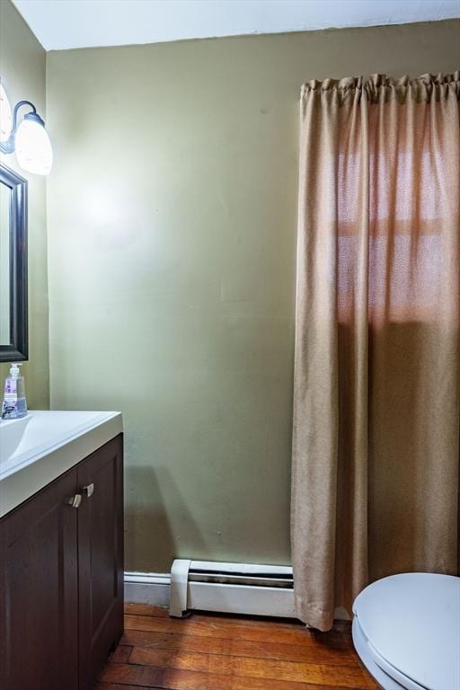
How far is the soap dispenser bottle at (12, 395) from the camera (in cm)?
110.4
